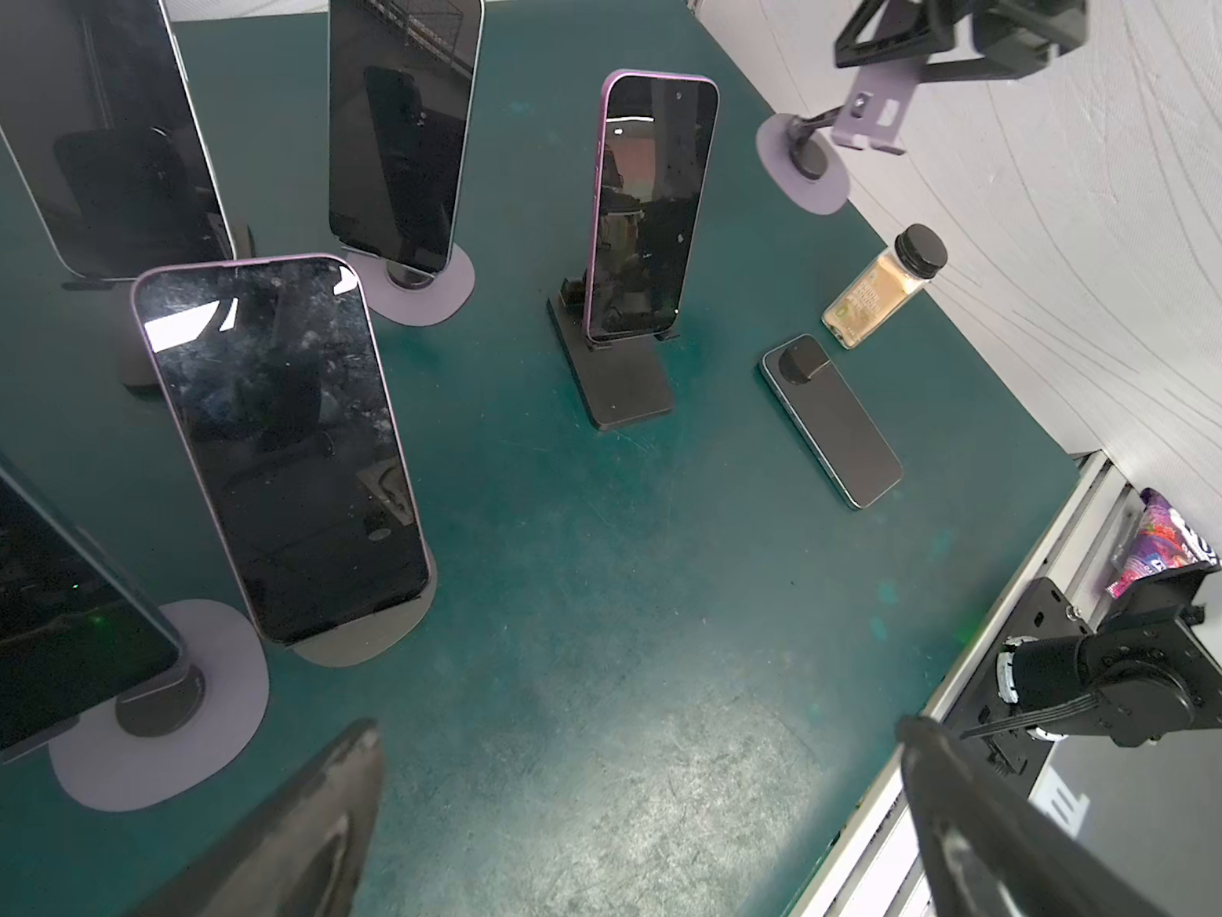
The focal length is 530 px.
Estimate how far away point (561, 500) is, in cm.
36.0
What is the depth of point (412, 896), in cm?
25.8
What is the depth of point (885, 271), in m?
0.443
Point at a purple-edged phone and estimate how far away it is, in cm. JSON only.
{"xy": [657, 106], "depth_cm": 28.0}
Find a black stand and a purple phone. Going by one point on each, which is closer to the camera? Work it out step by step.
Black stand: pixel (620, 374), depth ≈ 40.5 cm
Purple phone: pixel (254, 331), depth ≈ 19.5 cm
Depths: 19.5 < 40.5
Closer: purple phone
